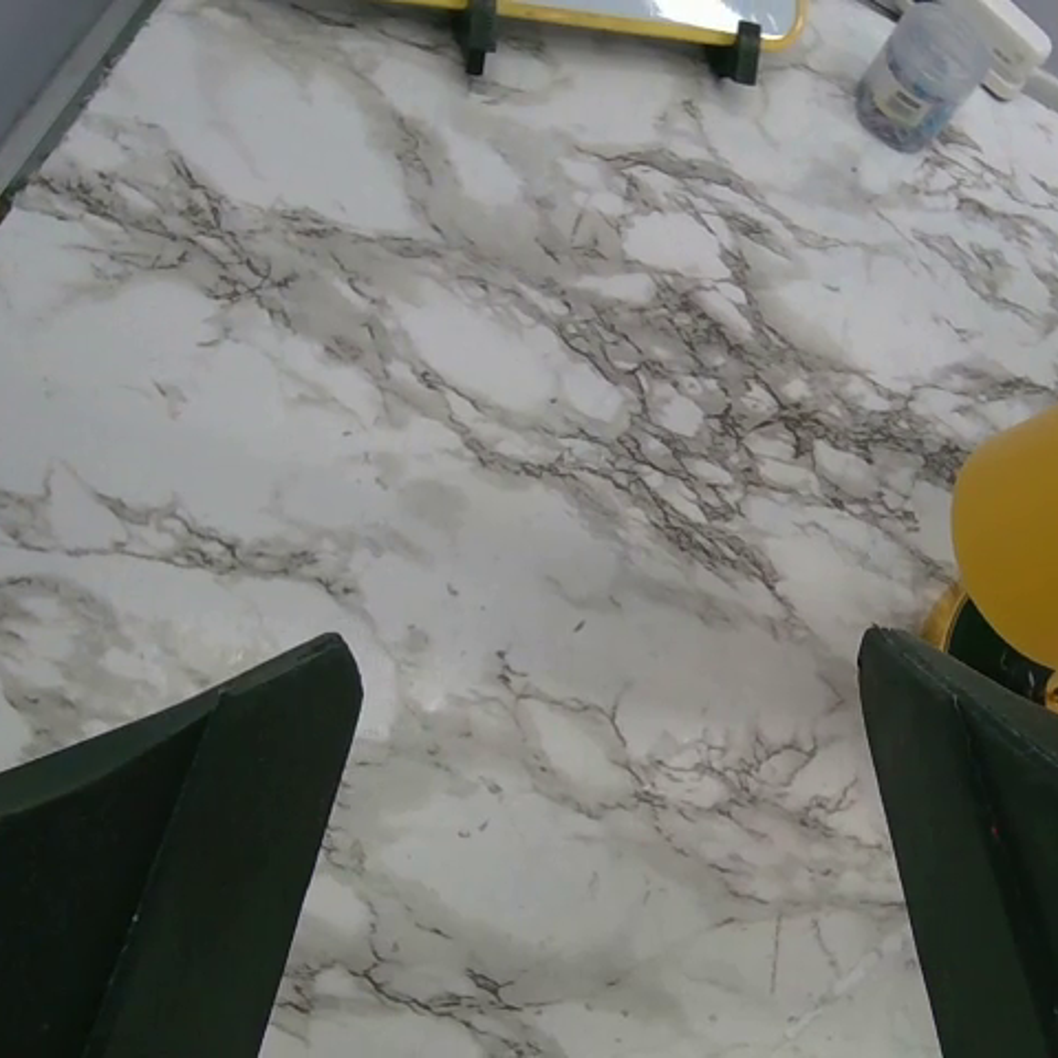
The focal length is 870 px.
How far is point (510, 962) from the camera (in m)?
0.321
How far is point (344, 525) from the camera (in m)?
0.350
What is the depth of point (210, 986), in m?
0.098
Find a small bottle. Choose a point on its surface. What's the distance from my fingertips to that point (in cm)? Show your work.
Where the fingertips would meet: at (607, 648), depth ≈ 14.9 cm
Small bottle: at (933, 60), depth ≈ 47.7 cm
Ahead = object depth - fingertip depth = 47.7 - 14.9 = 32.8 cm
Right of the fingertips ≈ 16.5 cm
Down from the fingertips ≈ -28.6 cm
Distance = sqrt(ahead^2 + right^2 + down^2) = sqrt(32.8^2 + 16.5^2 + (-28.6)^2) = 46.5 cm
